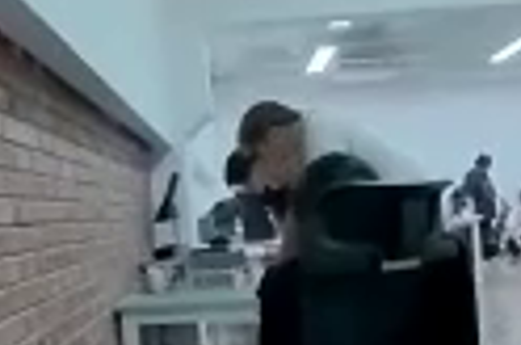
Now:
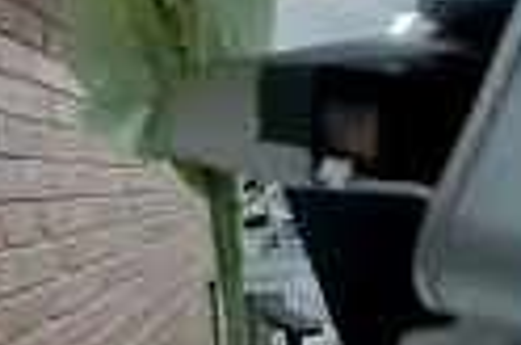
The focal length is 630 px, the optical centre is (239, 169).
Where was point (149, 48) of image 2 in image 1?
moved
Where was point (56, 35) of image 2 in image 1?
out of view
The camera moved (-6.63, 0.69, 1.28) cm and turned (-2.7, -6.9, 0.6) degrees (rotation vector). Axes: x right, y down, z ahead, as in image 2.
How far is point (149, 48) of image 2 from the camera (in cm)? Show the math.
Match in image 1: it moved, so can't triangulate
Depth by eye ≈ 18.2 cm
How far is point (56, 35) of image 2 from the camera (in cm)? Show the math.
Match in image 1: out of view, so can't triangulate
Depth by eye ≈ 98.6 cm
